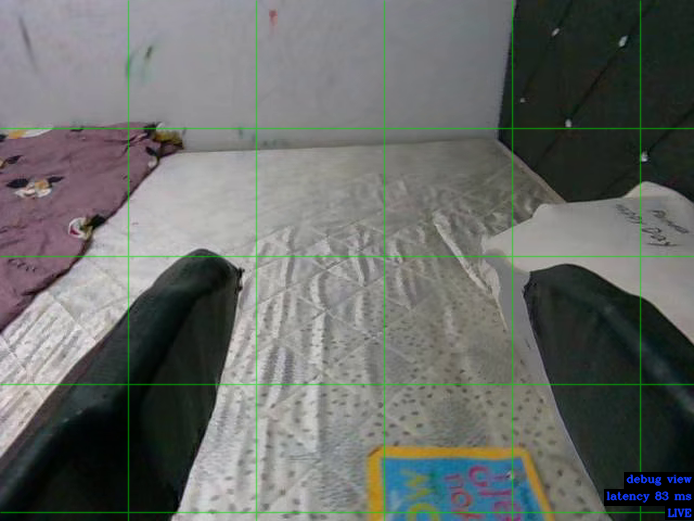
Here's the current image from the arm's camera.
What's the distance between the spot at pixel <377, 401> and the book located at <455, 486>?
~142 millimetres
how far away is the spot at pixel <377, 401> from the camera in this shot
~585 millimetres
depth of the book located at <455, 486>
~481 millimetres
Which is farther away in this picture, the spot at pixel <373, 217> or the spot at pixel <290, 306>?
the spot at pixel <373, 217>
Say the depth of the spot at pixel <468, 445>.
~528 millimetres
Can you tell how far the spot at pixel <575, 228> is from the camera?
~652 millimetres
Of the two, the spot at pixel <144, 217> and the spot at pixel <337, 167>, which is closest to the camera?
the spot at pixel <144, 217>
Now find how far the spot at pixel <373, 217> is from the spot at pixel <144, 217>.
~549 millimetres
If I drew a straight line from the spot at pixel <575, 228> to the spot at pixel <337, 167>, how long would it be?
~769 millimetres
